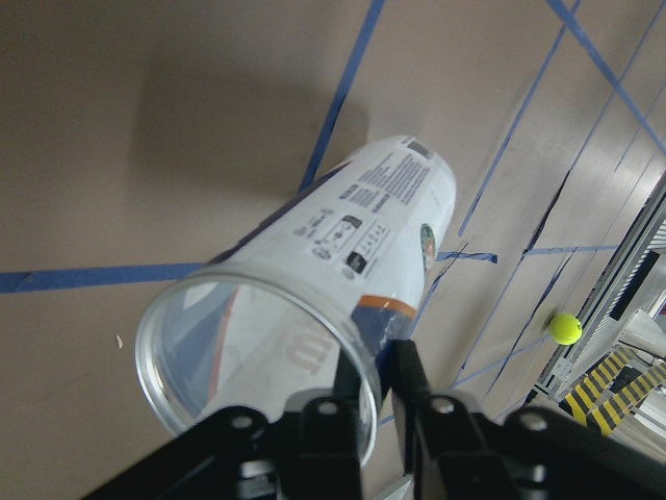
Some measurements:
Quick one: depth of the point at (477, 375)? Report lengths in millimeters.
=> Approximately 848 mm.
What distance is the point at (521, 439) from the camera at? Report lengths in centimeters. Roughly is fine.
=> Approximately 10 cm.
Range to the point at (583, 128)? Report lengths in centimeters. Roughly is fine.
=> 59 cm from the camera.
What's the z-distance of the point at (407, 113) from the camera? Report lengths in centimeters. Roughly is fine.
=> Maybe 33 cm.
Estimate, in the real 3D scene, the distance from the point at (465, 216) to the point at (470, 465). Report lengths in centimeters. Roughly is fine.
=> About 41 cm apart.
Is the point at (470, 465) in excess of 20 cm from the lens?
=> No.
